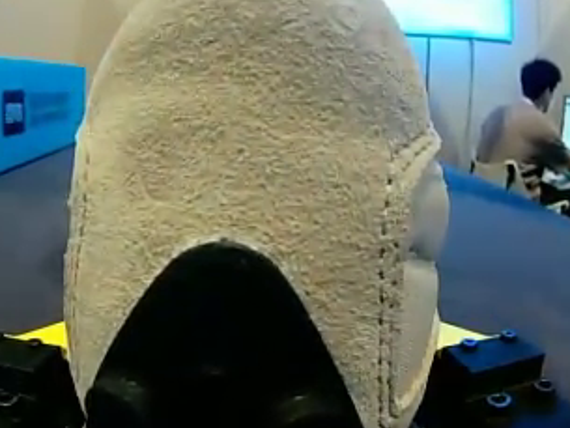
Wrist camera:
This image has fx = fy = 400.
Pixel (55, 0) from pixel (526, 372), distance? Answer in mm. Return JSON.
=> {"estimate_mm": 2903}
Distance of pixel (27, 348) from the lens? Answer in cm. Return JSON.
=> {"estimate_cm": 6.9}
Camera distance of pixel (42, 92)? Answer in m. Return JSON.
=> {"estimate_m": 0.464}
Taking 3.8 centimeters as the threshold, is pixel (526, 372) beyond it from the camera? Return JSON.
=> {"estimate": true}
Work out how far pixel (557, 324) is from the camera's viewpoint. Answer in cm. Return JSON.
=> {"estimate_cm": 16.9}
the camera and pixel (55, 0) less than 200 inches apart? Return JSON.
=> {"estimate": true}
